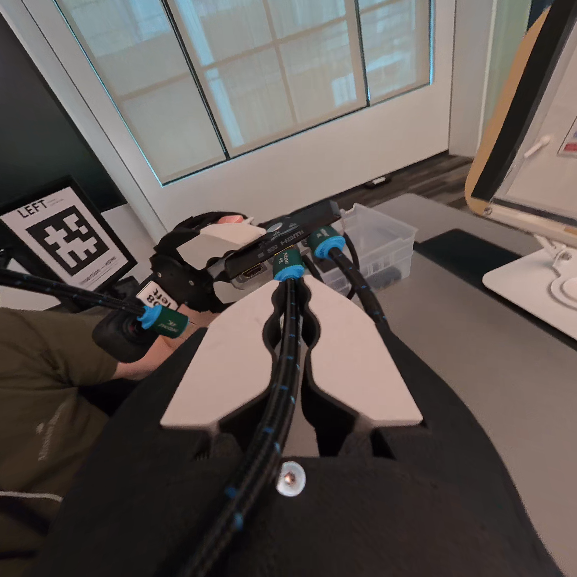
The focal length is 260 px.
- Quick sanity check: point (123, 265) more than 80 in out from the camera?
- No
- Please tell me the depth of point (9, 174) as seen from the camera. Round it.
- 112 cm
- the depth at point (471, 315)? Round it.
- 40 cm
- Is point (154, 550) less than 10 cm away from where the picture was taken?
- Yes
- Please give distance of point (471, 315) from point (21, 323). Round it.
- 65 cm
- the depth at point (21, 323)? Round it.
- 36 cm
